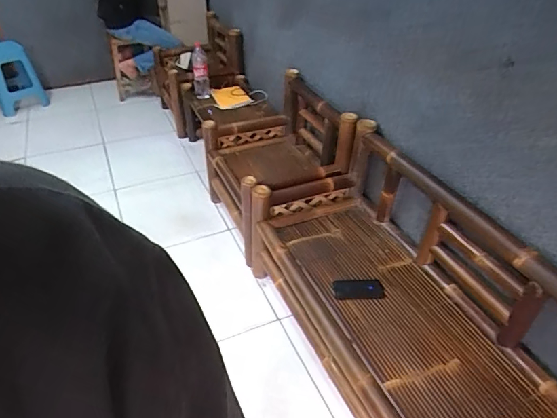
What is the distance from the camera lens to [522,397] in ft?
3.449

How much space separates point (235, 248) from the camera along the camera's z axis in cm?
190.3

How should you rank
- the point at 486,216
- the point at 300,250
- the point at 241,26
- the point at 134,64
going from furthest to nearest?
the point at 134,64, the point at 241,26, the point at 300,250, the point at 486,216

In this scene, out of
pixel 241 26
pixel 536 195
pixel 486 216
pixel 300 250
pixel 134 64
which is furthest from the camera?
pixel 134 64

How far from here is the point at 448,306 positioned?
4.191 ft

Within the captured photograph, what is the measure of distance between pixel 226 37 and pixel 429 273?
64.24 inches

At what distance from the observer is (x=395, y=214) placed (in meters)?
1.620

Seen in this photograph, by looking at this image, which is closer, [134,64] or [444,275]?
[444,275]

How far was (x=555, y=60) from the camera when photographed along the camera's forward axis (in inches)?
34.57

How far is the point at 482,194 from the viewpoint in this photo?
1169mm

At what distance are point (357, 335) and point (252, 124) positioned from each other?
3.735 ft

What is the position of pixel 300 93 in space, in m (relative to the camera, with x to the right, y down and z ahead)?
(0.091, -0.494, 1.752)

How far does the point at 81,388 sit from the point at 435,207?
4.128 ft

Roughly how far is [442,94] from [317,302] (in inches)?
27.77

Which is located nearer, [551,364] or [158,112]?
[551,364]

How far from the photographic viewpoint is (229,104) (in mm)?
2195

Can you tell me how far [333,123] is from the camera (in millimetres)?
1644

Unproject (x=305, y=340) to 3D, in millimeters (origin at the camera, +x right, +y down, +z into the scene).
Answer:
(100, 489, 1529)

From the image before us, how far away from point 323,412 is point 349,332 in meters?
0.358

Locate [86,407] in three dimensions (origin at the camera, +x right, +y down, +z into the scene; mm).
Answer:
(-64, 66, 133)

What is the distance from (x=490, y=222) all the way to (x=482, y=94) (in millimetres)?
342

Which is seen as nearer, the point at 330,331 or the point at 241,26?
the point at 330,331

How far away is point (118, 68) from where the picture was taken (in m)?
2.624
